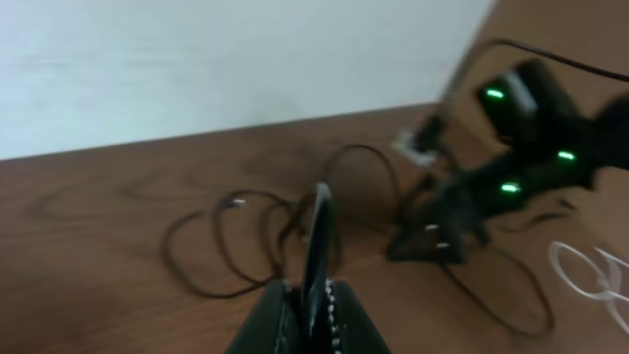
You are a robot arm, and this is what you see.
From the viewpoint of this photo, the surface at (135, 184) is 59 cm away.
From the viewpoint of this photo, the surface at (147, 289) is 48 cm away.
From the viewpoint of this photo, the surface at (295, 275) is 57 cm away.
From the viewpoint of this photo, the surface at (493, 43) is 102 cm away.
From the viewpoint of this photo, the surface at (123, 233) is 52 cm away.
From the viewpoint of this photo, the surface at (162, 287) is 49 cm away.
